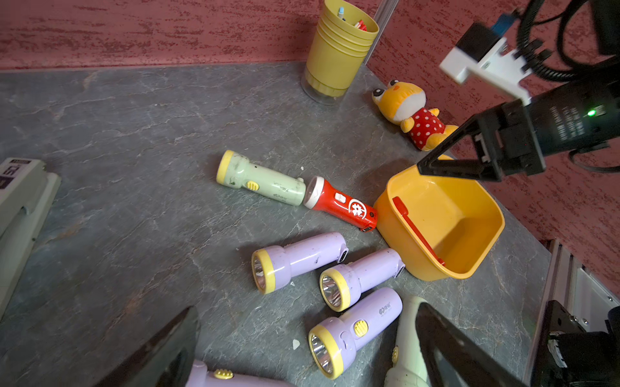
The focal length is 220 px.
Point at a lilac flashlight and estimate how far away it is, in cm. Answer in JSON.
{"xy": [341, 335], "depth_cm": 21.8}
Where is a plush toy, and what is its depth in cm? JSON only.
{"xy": [401, 101], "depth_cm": 50.5}
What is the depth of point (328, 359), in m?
0.232
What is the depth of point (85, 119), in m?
0.292
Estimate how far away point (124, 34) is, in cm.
35.5
